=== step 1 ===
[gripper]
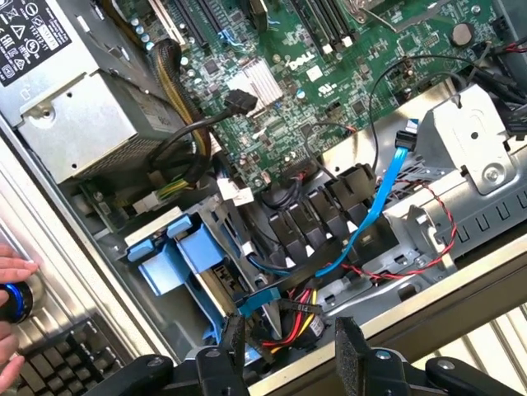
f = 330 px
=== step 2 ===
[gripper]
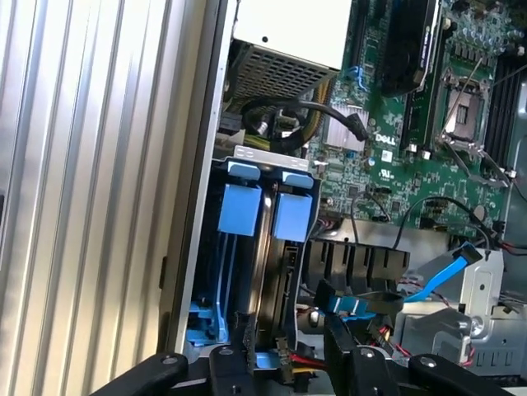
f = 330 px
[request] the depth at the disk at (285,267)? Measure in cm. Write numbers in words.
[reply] nineteen centimetres
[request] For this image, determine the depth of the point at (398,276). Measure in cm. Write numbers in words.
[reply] twenty-nine centimetres
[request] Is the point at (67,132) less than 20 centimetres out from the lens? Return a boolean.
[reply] false
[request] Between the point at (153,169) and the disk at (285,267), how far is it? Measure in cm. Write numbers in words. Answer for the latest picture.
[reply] nineteen centimetres
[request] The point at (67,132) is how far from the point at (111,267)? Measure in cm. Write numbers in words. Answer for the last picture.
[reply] thirteen centimetres
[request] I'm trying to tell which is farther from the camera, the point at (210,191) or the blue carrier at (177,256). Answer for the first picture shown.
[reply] the point at (210,191)
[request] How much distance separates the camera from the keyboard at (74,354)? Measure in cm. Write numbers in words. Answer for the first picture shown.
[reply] thirty-seven centimetres
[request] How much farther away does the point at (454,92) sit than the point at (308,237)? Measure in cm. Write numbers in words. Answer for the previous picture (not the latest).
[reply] seven centimetres
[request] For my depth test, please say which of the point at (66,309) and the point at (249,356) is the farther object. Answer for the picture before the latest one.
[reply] the point at (66,309)
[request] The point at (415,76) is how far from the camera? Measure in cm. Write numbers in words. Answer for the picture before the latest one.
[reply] thirty-four centimetres
